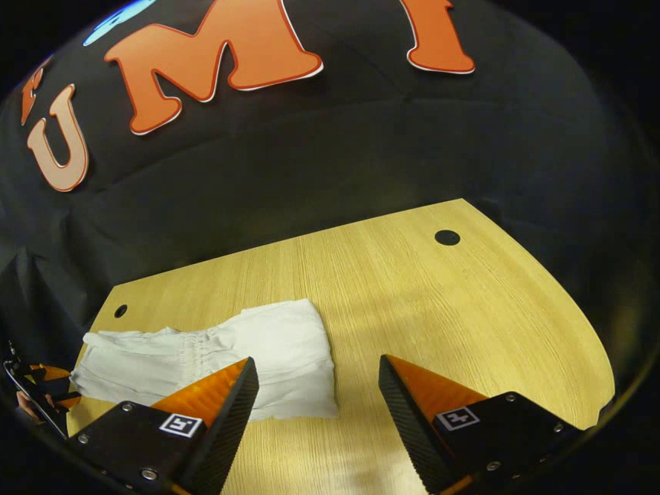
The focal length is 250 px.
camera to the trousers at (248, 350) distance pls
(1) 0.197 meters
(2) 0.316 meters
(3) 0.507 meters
(2) 0.316 meters
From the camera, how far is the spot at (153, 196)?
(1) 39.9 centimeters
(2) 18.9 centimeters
(1) 39.9 centimeters
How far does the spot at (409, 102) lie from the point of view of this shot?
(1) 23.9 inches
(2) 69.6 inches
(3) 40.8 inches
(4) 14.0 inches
(4) 14.0 inches
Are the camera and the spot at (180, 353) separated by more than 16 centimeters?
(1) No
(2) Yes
(2) Yes
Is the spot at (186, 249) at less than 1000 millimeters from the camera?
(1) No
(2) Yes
(2) Yes
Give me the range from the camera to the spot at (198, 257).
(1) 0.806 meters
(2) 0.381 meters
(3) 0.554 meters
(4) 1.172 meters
(3) 0.554 meters
